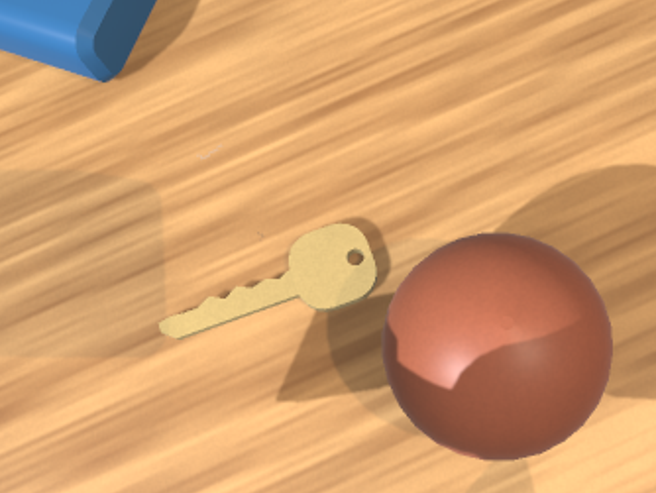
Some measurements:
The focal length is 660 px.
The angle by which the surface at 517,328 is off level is 7 deg.
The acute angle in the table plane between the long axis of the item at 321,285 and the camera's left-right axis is 18 deg.
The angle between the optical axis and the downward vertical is 20 deg.
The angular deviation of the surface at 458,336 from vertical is 67 deg.
